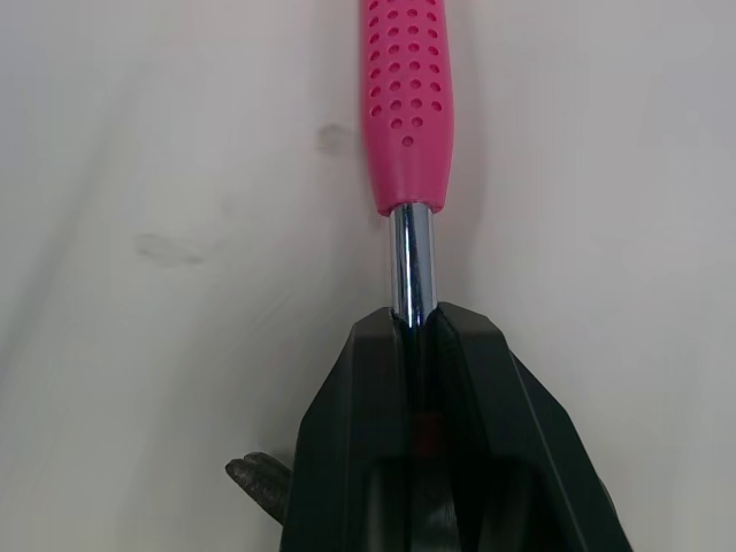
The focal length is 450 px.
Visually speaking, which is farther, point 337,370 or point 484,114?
point 484,114

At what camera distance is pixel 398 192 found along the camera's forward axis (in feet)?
0.319

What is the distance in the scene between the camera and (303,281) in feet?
0.393

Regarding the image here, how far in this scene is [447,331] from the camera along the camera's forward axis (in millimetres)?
76

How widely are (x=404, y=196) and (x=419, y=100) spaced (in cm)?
2.3

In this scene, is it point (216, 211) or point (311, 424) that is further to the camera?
point (216, 211)

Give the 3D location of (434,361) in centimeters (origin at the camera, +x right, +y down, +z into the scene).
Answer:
(1.2, 1.6, 8.5)

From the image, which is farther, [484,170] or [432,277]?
[484,170]

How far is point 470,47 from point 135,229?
0.112m

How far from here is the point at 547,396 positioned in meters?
0.066

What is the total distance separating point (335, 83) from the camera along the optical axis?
0.136 meters

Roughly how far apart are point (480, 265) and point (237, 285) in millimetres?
65

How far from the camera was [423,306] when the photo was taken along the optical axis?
90mm

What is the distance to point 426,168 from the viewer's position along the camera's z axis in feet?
0.321

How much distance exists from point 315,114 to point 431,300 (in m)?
0.074

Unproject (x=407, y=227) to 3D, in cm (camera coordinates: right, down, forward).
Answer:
(0.8, -1.0, 9.6)

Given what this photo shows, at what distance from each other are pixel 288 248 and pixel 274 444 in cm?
5.0

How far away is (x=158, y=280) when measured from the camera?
4.78 inches

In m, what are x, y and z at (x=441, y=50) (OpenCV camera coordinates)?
(0.016, -0.053, 0.105)

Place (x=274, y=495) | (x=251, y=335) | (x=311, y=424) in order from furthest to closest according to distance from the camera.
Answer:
(x=251, y=335) > (x=274, y=495) > (x=311, y=424)

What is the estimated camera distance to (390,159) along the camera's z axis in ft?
0.324

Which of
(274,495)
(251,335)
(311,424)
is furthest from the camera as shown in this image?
(251,335)
